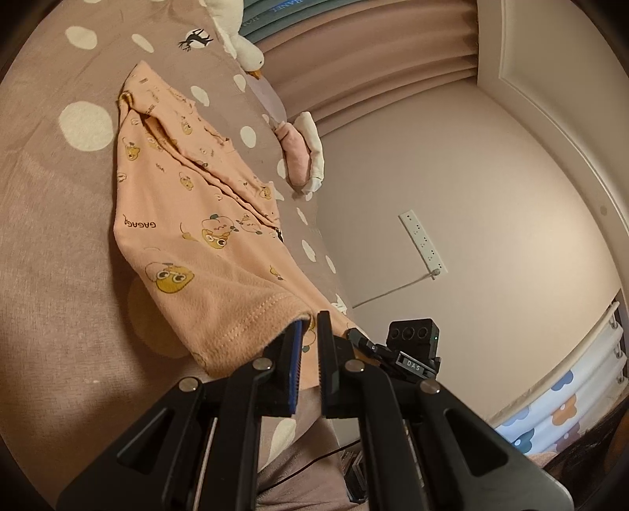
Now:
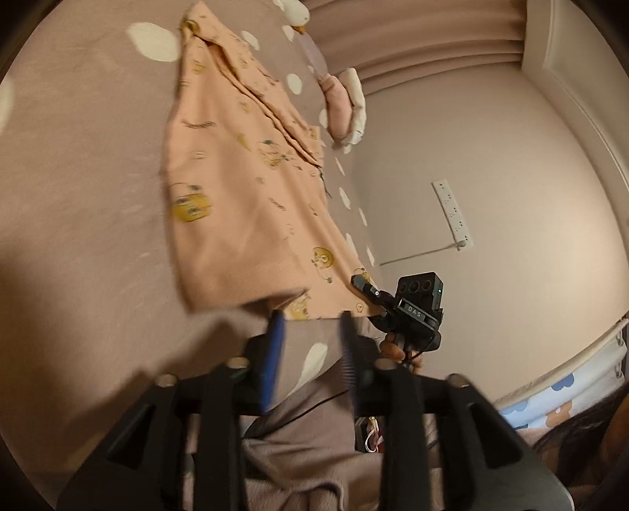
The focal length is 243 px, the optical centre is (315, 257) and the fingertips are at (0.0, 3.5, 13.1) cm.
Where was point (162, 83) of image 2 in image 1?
[93, 181]
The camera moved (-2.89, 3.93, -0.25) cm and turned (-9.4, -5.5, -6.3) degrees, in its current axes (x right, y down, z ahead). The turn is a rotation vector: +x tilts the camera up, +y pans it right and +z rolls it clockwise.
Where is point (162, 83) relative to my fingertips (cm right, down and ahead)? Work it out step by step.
Same point in image 1: (93, 181)
Lens distortion: too large to triangulate
Depth ~ 11.5 cm
Right of the camera ~ -11.2 cm
Down from the camera ~ -12.8 cm
Offset = (right, down, depth) - fingertips = (-11.2, -12.8, 11.5) - (0.0, 3.5, 13.1) = (-11.2, -16.3, -1.6) cm
Would the fingertips close on that exact spot? no
